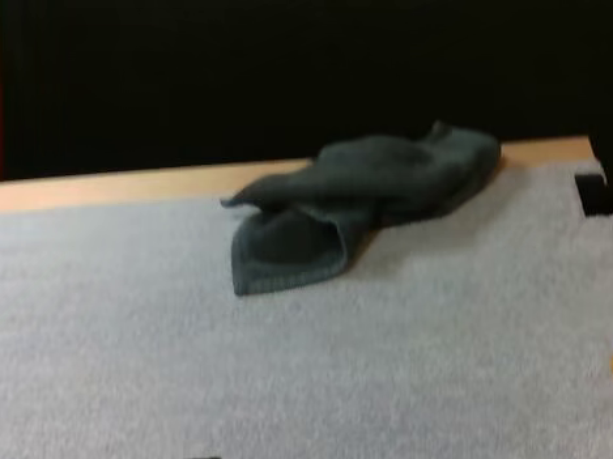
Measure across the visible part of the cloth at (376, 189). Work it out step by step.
True size ≈ 26.7 cm
Edges: (232, 258), (489, 136)
Apparent size = √((489 - 232)² + (258 - 136)²) = 284 px
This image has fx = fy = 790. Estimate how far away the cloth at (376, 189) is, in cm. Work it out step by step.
Depth = focal length × true size / apparent size = 790 × 26.7 / 284 = 74.3 cm
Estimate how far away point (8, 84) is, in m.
1.221
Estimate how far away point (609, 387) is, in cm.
55.0
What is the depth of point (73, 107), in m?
1.211
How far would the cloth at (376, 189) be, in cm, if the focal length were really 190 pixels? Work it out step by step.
Depth = focal length × true size / apparent size = 190 × 26.7 / 284 = 17.9 cm
